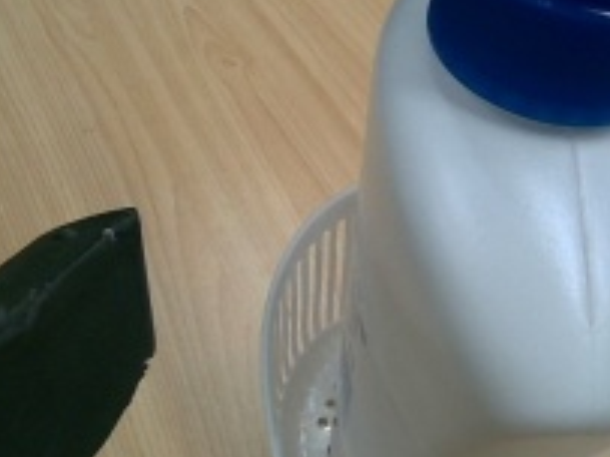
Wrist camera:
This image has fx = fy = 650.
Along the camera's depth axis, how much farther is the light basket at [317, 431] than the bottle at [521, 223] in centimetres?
18.5 cm
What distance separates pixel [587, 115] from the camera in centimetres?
8.0 cm
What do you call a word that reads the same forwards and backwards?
It's called a palindrome, such as 'level'.
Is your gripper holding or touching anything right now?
I can't see my gripper clearly holding anything, though a dark shape that may be part of it is at the left with nothing visibly in its grasp.
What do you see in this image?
I see a pale plastic container with a blue top in the foreground, a light slotted basket partly behind it, and a dark pointed object at the left, all over a light wood-grain surface.
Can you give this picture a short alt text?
A white plastic bottle with a blue cap beside a pale slotted basket on a wood-grain surface.
